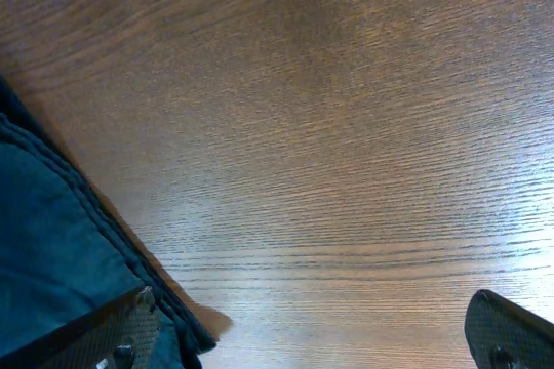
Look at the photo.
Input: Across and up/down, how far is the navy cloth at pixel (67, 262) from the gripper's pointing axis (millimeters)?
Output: 203 mm left, then 101 mm down
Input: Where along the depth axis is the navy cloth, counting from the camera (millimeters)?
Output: 272 mm
